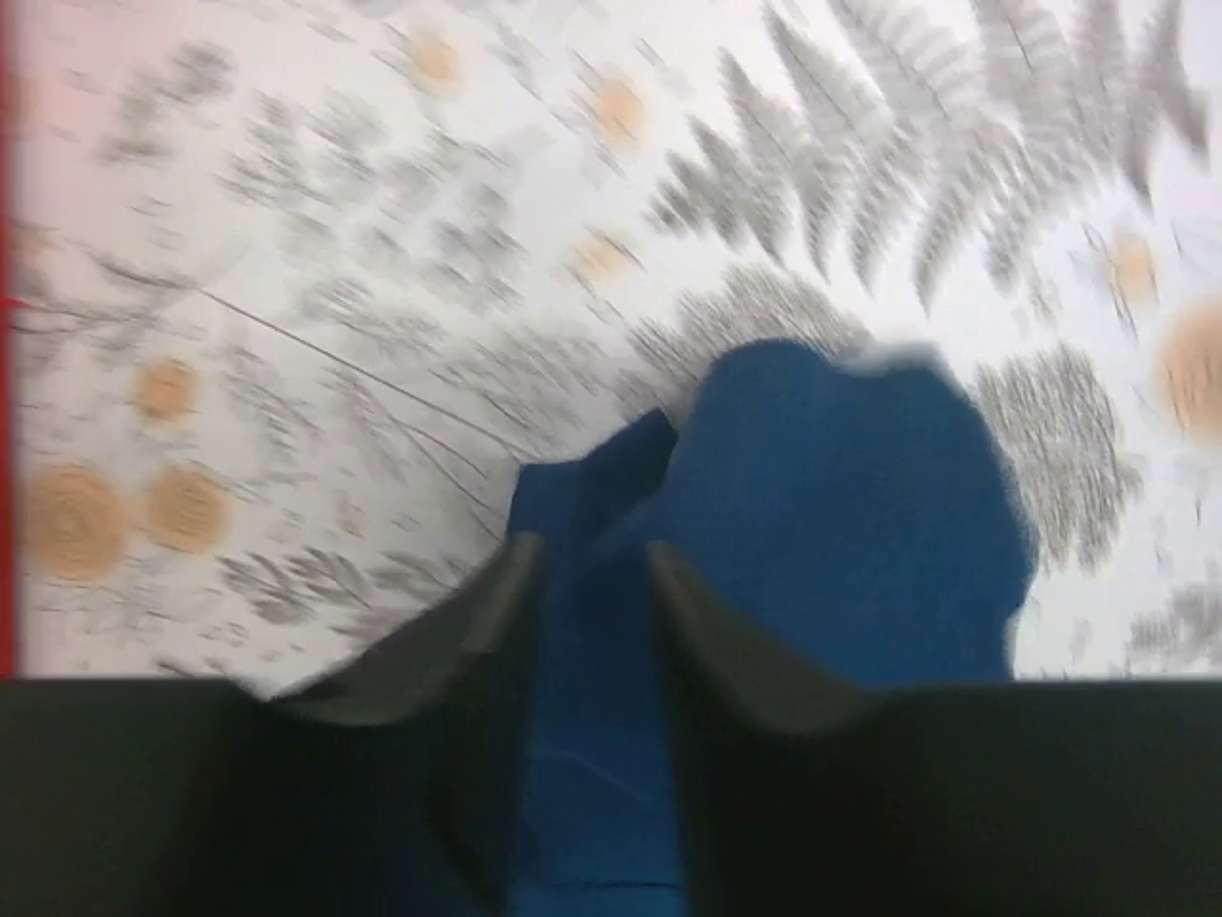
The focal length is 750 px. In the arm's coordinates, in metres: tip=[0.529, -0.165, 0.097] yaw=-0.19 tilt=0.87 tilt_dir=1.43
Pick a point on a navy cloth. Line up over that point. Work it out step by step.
Navy cloth: pixel (837, 501)
Where the gripper would land: (603, 530)
Offset right in the picture ≈ 0.058 m
Offset up in the picture ≈ 0.009 m
Picture right, in the arm's axes = (cos(yaw), sin(yaw)) = (cos(-0.19), sin(-0.19)) = (0.982, -0.189)
Picture up, in the arm's axes = (-sin(yaw), cos(yaw)) = (0.189, 0.982)
Move = offset right × picture right + offset up × picture up = 0.058 × (0.982, -0.189) + 0.009 × (0.189, 0.982) = (0.059, -0.002) m
New position = tip + move = (0.529, -0.165) + (0.059, -0.002) = (0.588, -0.167) m
Length of the move = √(0.059² + (-0.002)²) = 0.059 m
Already lined up (within 0.02 m)? 0.059 ≥ 0.02, so no
